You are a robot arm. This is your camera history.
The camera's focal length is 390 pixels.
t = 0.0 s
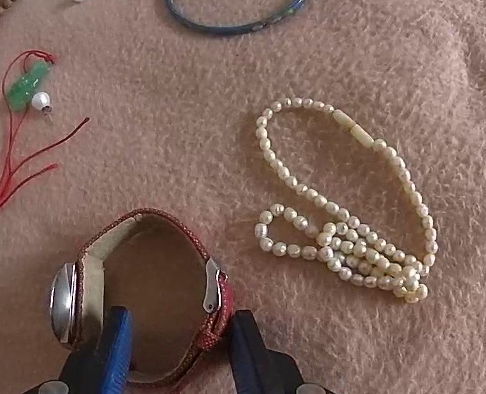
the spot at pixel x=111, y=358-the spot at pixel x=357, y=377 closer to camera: The spot at pixel x=111, y=358
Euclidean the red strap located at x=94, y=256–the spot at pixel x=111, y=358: 5 centimeters
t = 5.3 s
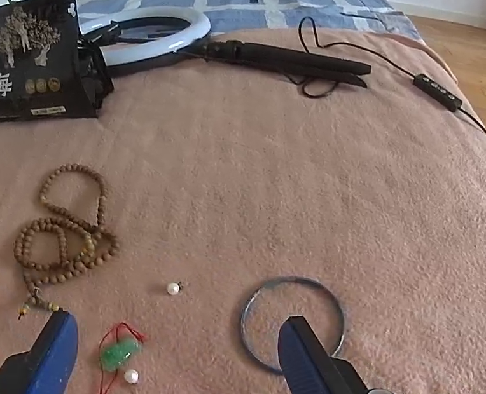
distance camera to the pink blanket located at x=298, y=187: 33 centimeters
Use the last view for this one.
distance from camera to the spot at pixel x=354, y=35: 55 centimeters
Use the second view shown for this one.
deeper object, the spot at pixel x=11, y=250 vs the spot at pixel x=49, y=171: The spot at pixel x=49, y=171
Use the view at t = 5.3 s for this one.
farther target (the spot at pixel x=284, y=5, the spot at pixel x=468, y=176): The spot at pixel x=284, y=5
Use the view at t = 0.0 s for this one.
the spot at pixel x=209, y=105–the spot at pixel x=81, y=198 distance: 6 centimeters
